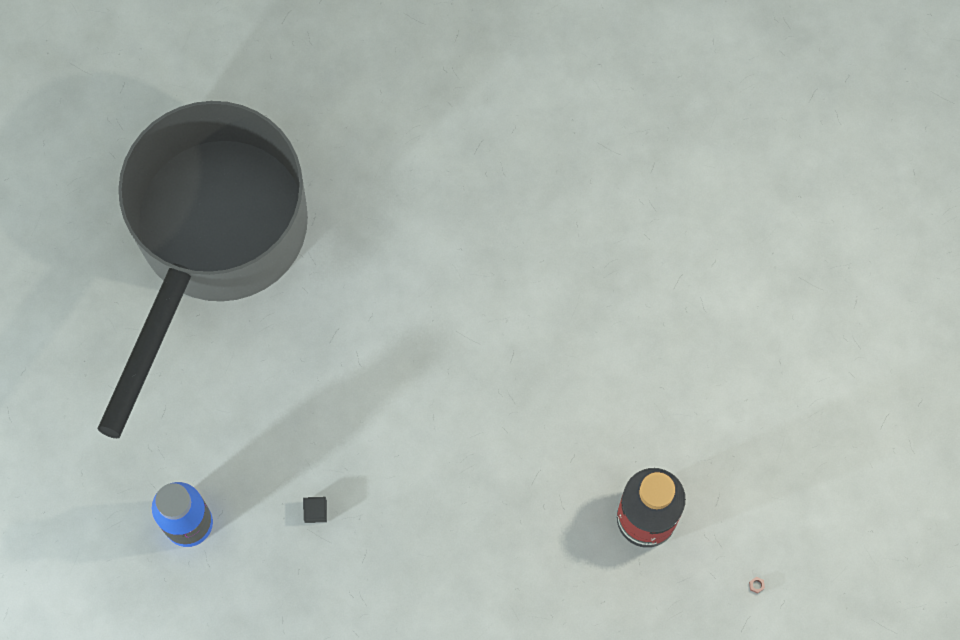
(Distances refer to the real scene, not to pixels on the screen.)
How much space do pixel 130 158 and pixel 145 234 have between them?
97 millimetres

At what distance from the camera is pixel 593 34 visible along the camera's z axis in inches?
84.82

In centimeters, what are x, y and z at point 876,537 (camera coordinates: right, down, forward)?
(36.7, 20.1, 201.6)

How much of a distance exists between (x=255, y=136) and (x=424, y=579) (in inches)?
17.87

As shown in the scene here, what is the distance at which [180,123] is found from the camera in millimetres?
2058

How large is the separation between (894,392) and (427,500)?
0.451 metres

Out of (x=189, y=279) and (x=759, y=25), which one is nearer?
(x=189, y=279)

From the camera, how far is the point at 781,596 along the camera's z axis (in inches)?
78.79

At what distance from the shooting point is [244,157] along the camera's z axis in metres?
2.115

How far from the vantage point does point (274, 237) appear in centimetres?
209.2

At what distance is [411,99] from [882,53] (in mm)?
466

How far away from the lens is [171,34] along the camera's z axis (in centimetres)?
215.5

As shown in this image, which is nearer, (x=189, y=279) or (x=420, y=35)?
(x=189, y=279)

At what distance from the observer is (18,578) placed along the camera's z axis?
200.6cm

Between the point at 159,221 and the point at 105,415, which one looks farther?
the point at 159,221

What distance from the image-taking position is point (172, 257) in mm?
2087

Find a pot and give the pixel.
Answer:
[206, 219]

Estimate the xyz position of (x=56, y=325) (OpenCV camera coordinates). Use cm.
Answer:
(-40.3, 0.5, 207.3)
